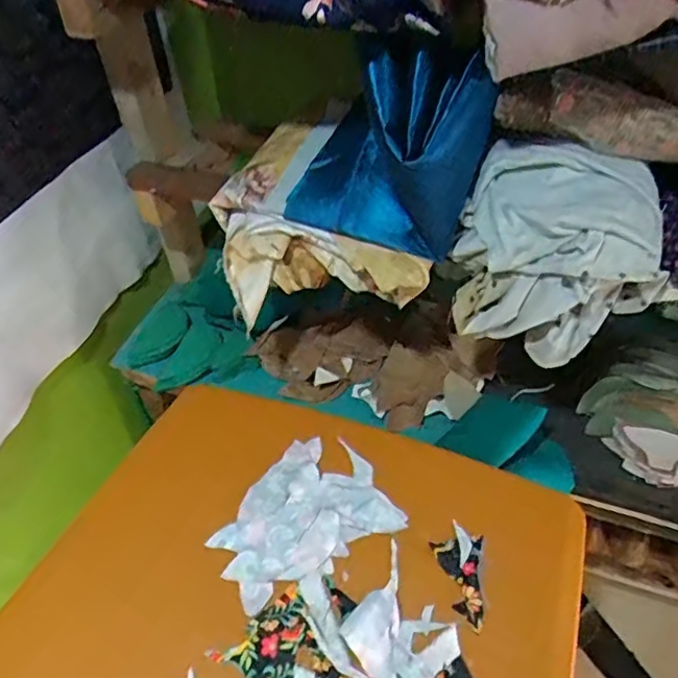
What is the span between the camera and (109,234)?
36.46 inches

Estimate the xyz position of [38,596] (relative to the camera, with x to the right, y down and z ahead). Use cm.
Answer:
(-40.5, 34.6, 82.7)

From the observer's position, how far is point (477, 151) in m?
0.60

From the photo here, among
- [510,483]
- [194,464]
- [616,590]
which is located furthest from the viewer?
[616,590]

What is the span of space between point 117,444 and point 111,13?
0.65 meters

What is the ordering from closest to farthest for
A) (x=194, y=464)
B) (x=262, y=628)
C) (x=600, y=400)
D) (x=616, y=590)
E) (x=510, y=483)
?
(x=262, y=628) → (x=510, y=483) → (x=600, y=400) → (x=194, y=464) → (x=616, y=590)

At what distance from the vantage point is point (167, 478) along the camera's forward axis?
0.87 metres

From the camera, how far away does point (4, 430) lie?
772mm

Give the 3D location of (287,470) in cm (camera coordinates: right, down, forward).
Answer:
(-5.4, 13.8, 64.4)

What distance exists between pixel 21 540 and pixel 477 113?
857 millimetres

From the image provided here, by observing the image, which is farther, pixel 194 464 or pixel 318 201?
pixel 194 464

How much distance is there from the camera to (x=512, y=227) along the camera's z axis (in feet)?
1.88

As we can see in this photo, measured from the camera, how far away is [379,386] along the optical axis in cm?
85.1

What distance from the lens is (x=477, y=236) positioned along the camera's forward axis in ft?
1.98

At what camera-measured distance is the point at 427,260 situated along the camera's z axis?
24.70 inches

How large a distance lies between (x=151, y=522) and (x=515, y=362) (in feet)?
1.82

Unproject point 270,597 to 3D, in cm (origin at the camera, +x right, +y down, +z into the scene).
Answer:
(-6.2, 23.3, 55.4)

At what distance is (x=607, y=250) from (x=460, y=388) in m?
0.30

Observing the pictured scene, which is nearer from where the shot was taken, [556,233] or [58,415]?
[556,233]

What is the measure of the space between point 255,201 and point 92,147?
0.34 meters

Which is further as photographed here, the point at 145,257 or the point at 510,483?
the point at 145,257

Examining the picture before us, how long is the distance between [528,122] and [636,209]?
13.7cm

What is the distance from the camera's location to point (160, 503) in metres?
0.88
